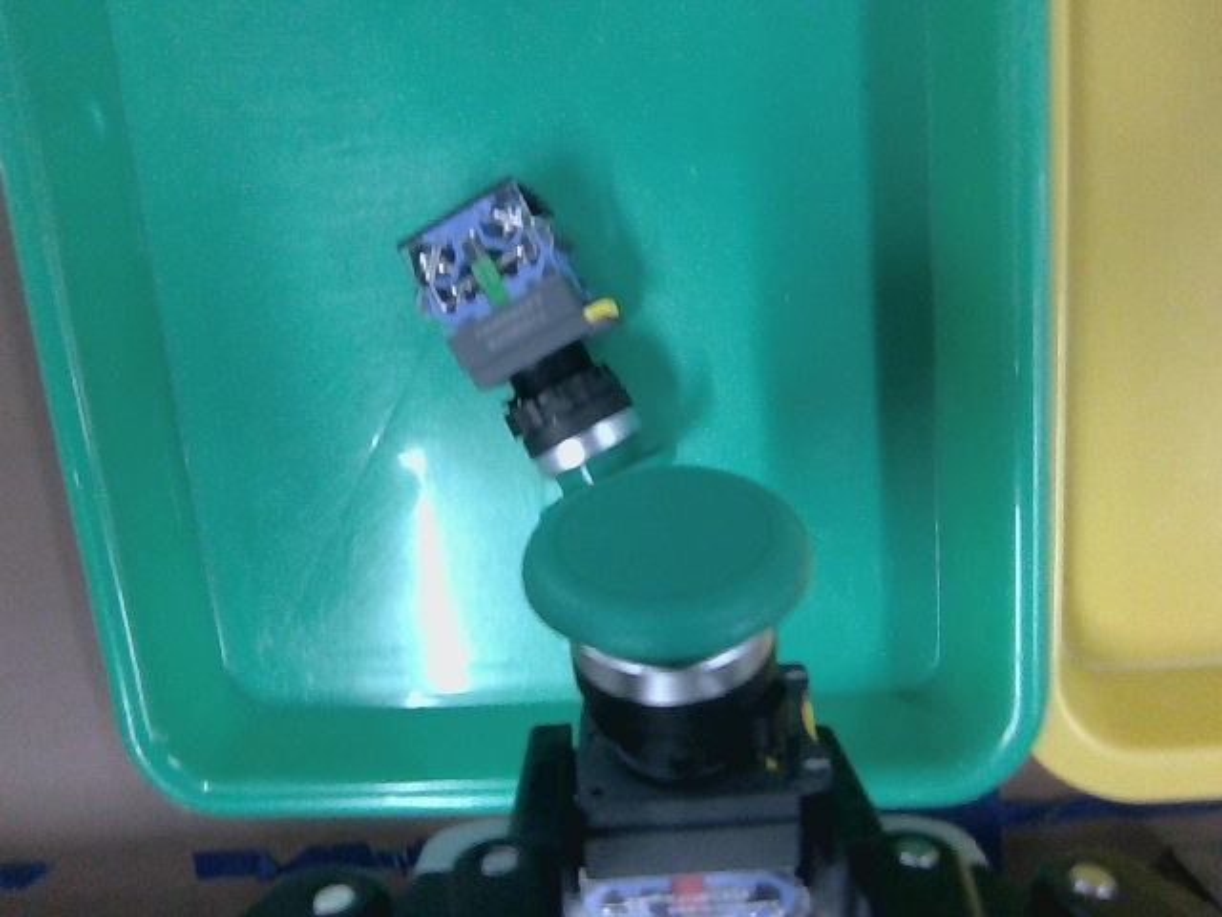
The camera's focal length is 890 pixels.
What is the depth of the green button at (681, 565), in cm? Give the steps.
True size ≈ 4.4 cm
Opposite edges: (524, 565), (810, 565)
Size in pixels = 810 - 524 = 286 px
Distance from the camera = focal length · true size / size in pixels = 890 · 4.4 / 286 = 13.7 cm
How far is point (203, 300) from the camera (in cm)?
24.6
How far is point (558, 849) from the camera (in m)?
0.118
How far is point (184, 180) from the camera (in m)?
0.239
